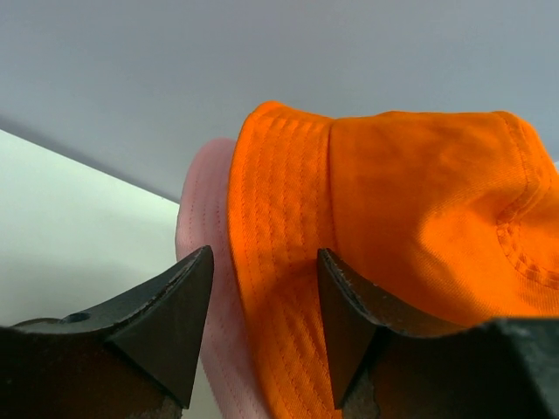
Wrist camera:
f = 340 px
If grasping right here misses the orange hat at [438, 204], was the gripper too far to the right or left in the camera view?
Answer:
Left.
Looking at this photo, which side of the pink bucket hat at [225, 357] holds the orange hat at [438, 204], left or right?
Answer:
Right.
